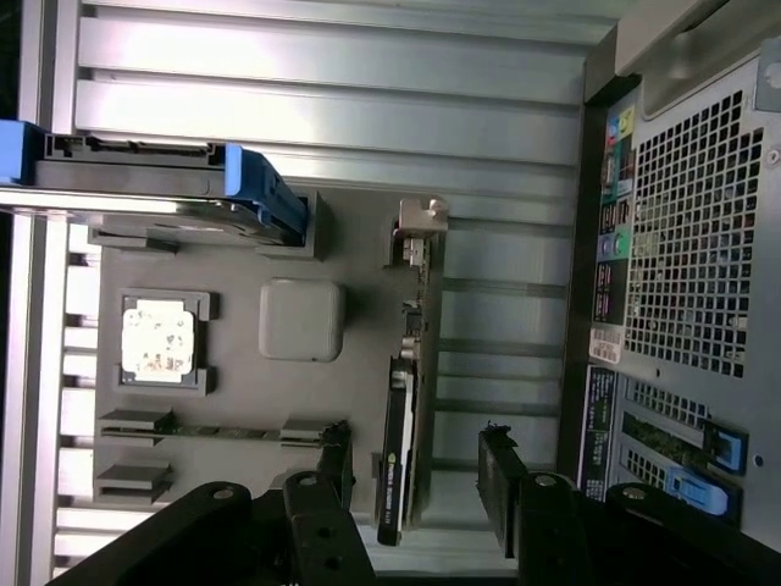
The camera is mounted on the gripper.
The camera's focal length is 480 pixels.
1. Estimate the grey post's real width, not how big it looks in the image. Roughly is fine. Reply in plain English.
3 centimetres wide.
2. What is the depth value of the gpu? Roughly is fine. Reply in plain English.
Roughly 24 centimetres from the viewpoint.
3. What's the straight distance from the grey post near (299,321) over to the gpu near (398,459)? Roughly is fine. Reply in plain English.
It's about 10 centimetres.
